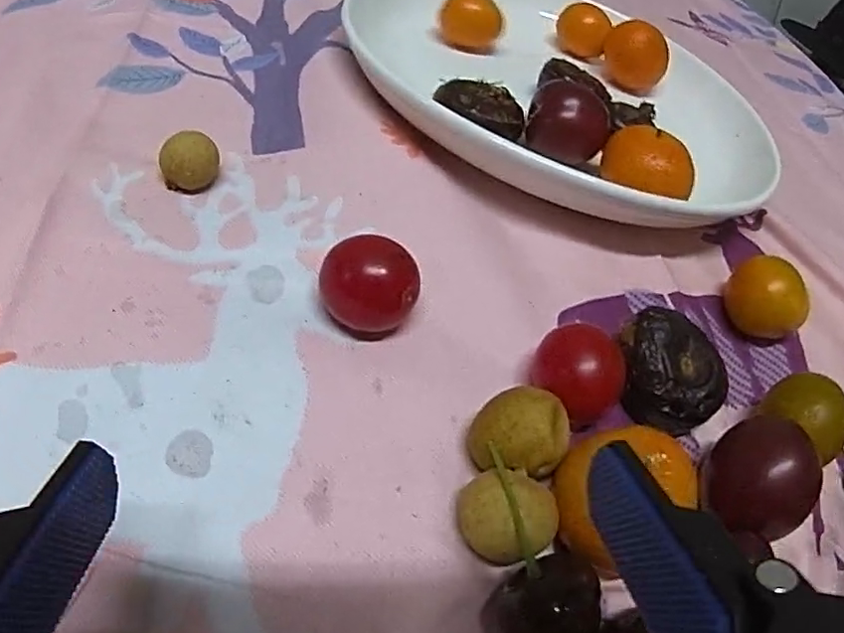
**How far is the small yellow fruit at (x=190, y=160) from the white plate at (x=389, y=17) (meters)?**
That's roughly 0.173 m.

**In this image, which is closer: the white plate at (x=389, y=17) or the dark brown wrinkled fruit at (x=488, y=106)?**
The dark brown wrinkled fruit is nearer the lens.

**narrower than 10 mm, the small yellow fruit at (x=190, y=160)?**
No.

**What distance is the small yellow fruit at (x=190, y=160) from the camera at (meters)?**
Depth: 0.225 m.

